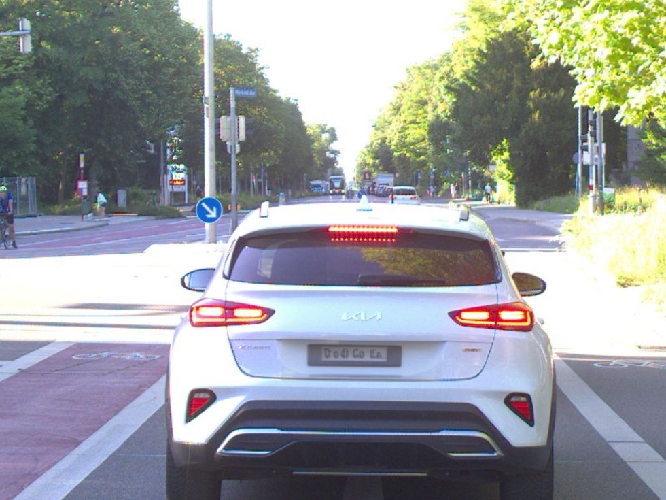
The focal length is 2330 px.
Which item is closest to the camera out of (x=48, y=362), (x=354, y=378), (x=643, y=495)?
(x=354, y=378)

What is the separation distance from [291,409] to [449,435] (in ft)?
2.32

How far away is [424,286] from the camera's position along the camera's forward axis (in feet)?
34.0

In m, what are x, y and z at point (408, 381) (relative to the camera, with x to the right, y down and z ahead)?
(0.33, 0.58, 10.27)

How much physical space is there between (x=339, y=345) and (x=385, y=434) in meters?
0.44

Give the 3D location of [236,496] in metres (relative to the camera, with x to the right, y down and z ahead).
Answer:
(-0.46, 1.18, 11.24)

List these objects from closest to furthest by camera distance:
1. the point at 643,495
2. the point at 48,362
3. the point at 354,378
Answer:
the point at 354,378 → the point at 643,495 → the point at 48,362

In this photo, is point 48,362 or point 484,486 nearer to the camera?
point 484,486

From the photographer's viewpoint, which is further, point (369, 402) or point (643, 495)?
point (643, 495)

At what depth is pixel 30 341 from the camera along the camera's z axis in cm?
2326

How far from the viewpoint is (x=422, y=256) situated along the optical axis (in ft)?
35.0

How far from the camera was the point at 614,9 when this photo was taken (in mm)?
28706

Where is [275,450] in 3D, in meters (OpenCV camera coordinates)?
(-0.25, 0.87, 10.27)

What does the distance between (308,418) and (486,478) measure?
0.96 metres

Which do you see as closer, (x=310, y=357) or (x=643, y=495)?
(x=310, y=357)

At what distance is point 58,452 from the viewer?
45.5 feet

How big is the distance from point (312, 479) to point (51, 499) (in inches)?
71.3

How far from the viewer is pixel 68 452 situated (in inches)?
544

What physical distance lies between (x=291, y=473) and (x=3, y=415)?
6.02 meters

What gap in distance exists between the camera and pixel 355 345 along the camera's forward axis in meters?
10.2

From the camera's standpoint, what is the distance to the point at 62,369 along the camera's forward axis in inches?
781

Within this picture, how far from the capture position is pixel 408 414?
10280 millimetres

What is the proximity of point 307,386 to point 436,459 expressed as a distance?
65cm
